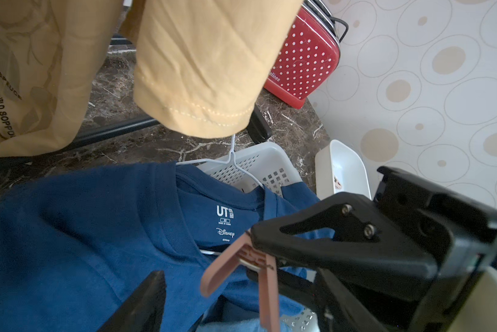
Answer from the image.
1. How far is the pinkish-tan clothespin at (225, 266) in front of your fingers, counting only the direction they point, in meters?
Around 0.009m to go.
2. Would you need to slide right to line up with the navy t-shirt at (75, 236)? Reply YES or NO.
NO
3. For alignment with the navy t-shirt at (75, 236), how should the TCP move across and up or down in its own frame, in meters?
It's 0.133m left and 0.035m down in the gripper's frame.
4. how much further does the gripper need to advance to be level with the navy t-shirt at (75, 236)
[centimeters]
Around 6.2cm forward.
